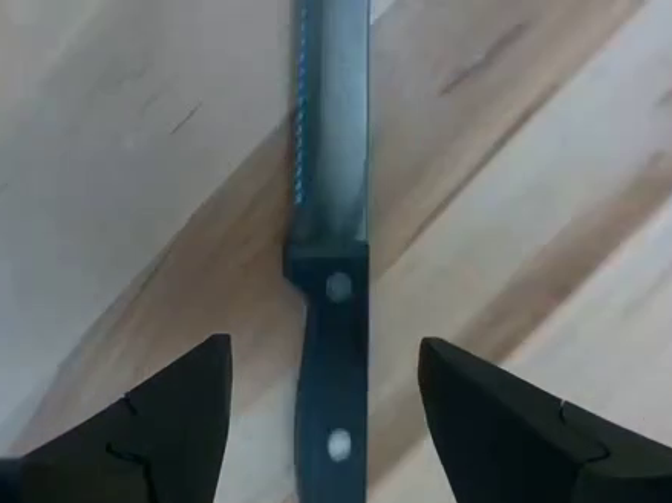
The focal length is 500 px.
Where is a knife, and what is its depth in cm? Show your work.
Location: (326, 251)
Edges: (287, 275), (368, 275)
Size in the image = 368 - 287 = 81 px
Real size ≈ 2.0 cm
Depth = focal length * real size / size in the image = 500 * 2.0 / 81 = 12.3 cm
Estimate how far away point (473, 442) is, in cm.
7.9
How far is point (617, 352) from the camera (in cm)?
14.7
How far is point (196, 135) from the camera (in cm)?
11.7
